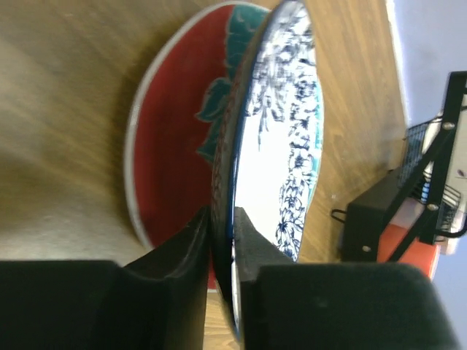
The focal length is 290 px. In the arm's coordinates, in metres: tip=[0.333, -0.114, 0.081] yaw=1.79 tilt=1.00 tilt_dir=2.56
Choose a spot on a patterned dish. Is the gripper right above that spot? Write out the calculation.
Patterned dish: at (270, 145)
Going straight down, the gripper lands at: (152, 190)
Error right in the picture: about 0.072 m
Error up in the picture: about 0.027 m
Picture right, in the arm's axes = (cos(yaw), sin(yaw)) = (cos(1.79), sin(1.79)) = (-0.217, 0.976)
Picture up, in the arm's axes = (-sin(yaw), cos(yaw)) = (-0.976, -0.217)
Move = error right * picture right + error up * picture up = 0.072 * (-0.217, 0.976) + 0.027 * (-0.976, -0.217) = (-0.042, 0.064) m
Target = tip + move = (0.333, -0.114) + (-0.042, 0.064) = (0.291, -0.050) m
Length of the move = sqrt((-0.042)^2 + 0.064^2) = 0.077 m
Lined up (within 0.02 m)? 0.077 >= 0.02, so no
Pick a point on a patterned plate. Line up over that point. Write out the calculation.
Patterned plate: at (180, 100)
Going straight down, the gripper lands at: (152, 190)
Error right in the picture: about 0.009 m
Error up in the picture: about 0.058 m
Picture right, in the arm's axes = (cos(yaw), sin(yaw)) = (cos(1.79), sin(1.79)) = (-0.217, 0.976)
Picture up, in the arm's axes = (-sin(yaw), cos(yaw)) = (-0.976, -0.217)
Move = error right * picture right + error up * picture up = 0.009 * (-0.217, 0.976) + 0.058 * (-0.976, -0.217) = (-0.059, -0.004) m
Target = tip + move = (0.333, -0.114) + (-0.059, -0.004) = (0.274, -0.118) m
Length of the move = sqrt((-0.059)^2 + (-0.004)^2) = 0.059 m
Lined up before the move (within 0.02 m)? 0.059 >= 0.02, so no
